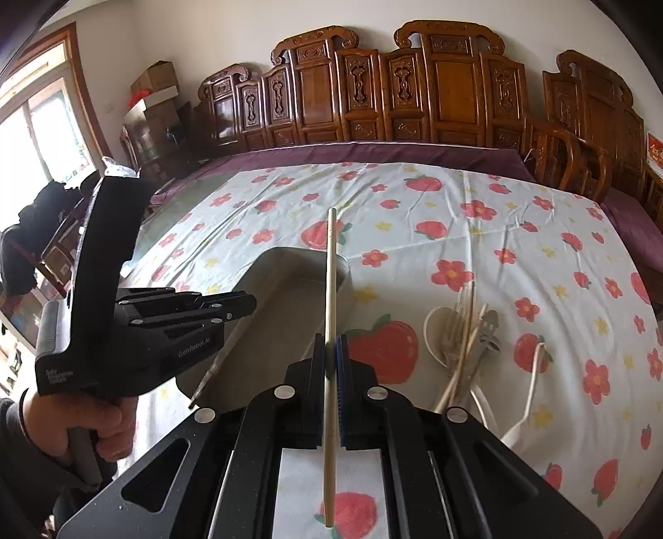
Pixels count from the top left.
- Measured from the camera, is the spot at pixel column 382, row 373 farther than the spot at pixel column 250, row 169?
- no
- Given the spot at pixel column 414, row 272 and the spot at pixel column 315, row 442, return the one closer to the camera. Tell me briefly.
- The spot at pixel column 315, row 442 is closer.
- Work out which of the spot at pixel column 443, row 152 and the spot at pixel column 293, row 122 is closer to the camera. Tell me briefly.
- I'd say the spot at pixel column 443, row 152.
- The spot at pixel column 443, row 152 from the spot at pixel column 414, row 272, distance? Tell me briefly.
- Roughly 81.3 centimetres in a straight line.
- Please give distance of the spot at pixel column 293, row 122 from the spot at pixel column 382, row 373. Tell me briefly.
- Somewhere around 140.2 centimetres.
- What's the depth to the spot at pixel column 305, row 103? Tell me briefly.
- About 113.0 centimetres.
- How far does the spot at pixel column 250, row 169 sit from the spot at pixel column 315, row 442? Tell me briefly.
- ~125.0 centimetres
